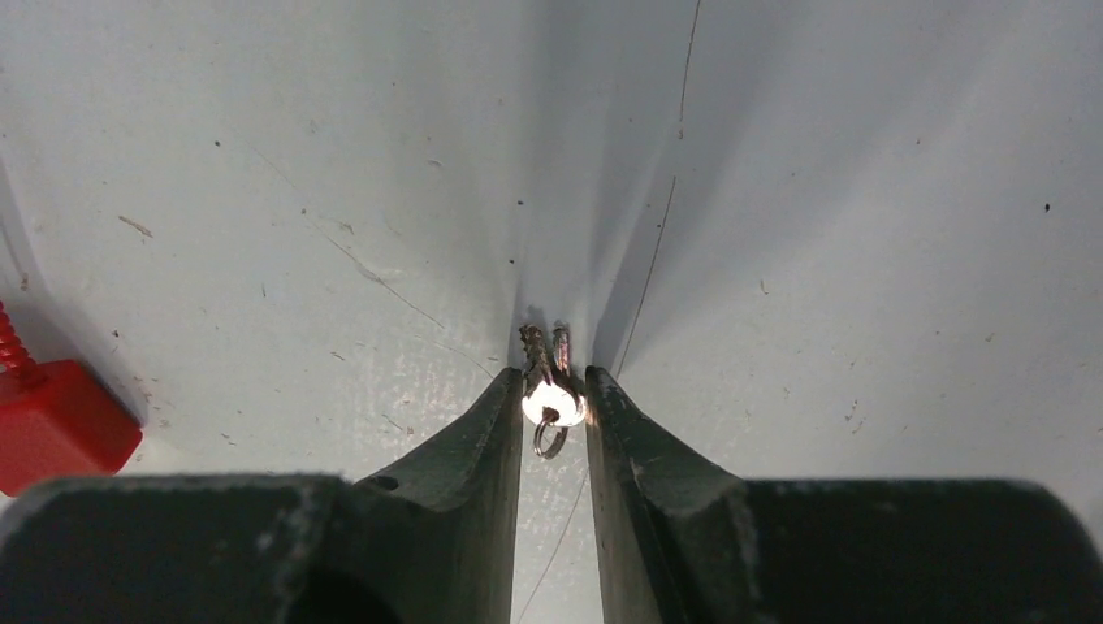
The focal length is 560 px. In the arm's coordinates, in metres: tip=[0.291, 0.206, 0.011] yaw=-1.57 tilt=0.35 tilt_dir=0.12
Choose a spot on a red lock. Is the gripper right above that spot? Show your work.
Red lock: at (70, 434)
Where the gripper would land: (554, 378)
Error right in the picture ≈ -0.124 m
Error up in the picture ≈ -0.008 m
Picture right, in the arm's axes = (cos(yaw), sin(yaw)) = (cos(-1.57), sin(-1.57)) = (0.001, -1.000)
Picture up, in the arm's axes = (-sin(yaw), cos(yaw)) = (1.000, 0.001)
Move = error right × picture right + error up × picture up = -0.124 × (0.001, -1.000) + (-0.008) × (1.000, 0.001) = (-0.008, 0.124) m
Goal = tip + move = (0.291, 0.206) + (-0.008, 0.124) = (0.283, 0.330) m
Distance to move = √((-0.008)² + 0.124²) = 0.124 m
Lined up (within 0.02 m)? 0.124 ≥ 0.02, so no
